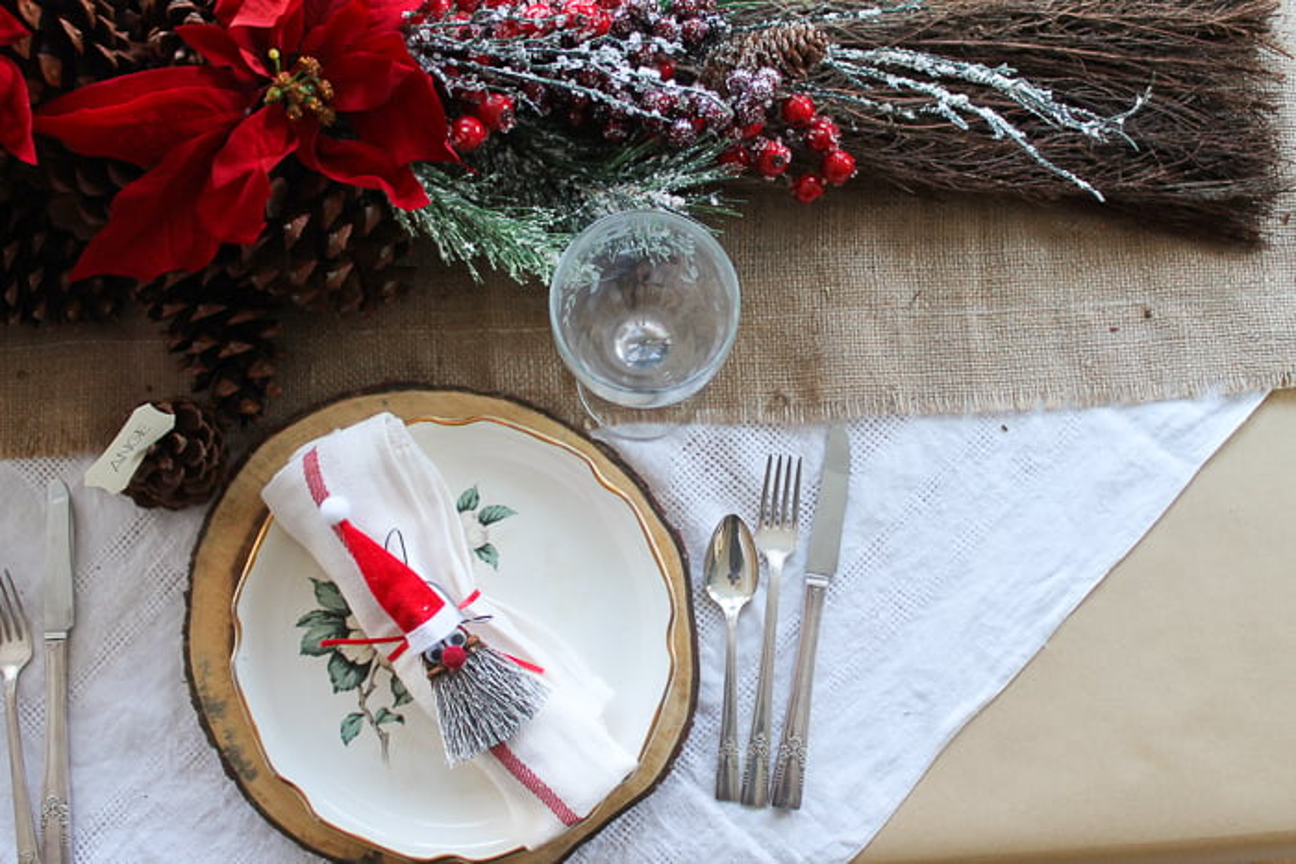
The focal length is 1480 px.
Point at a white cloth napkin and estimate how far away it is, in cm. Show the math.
Pixel: (445, 559)
Opposite edges: (323, 437), (597, 803)
Size in pixels = √((597 - 323)² + (803 - 437)²) = 457 px
True size ≈ 24.5 cm
Depth = focal length · true size / size in pixels = 1480 · 24.5 / 457 = 79.3 cm
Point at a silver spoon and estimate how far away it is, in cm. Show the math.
Pixel: (730, 600)
Opposite edges: (726, 800), (730, 515)
Size in pixels = √((730 - 726)² + (800 - 515)²) = 285 px
True size ≈ 16.4 cm
Depth = focal length · true size / size in pixels = 1480 · 16.4 / 285 = 85.2 cm
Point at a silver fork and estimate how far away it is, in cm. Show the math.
Pixel: (776, 554)
Opposite edges: (754, 805), (780, 457)
Size in pixels = √((780 - 754)² + (805 - 457)²) = 349 px
True size ≈ 20.2 cm
Depth = focal length · true size / size in pixels = 1480 · 20.2 / 349 = 85.7 cm
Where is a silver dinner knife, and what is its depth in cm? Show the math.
Pixel: (811, 618)
Opposite edges: (782, 807), (841, 430)
Size in pixels = √((841 - 782)² + (807 - 430)²) = 382 px
True size ≈ 22.1 cm
Depth = focal length · true size / size in pixels = 1480 · 22.1 / 382 = 85.6 cm
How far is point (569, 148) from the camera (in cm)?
83.4
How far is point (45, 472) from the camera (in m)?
0.846
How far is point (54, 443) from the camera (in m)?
0.847
